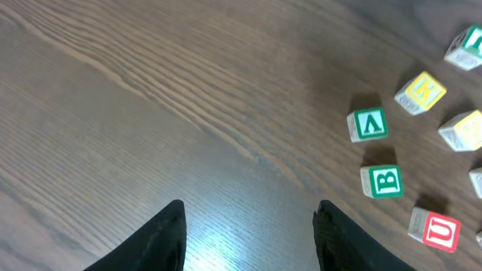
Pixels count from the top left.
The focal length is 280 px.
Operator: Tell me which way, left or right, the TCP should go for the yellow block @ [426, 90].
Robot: right
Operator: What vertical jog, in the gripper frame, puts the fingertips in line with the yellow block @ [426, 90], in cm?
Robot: 2.4 cm down
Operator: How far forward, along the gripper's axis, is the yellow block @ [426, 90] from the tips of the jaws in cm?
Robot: 19.4 cm
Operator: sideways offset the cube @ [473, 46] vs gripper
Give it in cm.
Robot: 23.5 cm to the right
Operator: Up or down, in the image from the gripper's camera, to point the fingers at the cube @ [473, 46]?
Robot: up
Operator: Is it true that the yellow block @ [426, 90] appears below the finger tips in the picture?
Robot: no
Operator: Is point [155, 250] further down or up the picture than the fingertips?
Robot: down
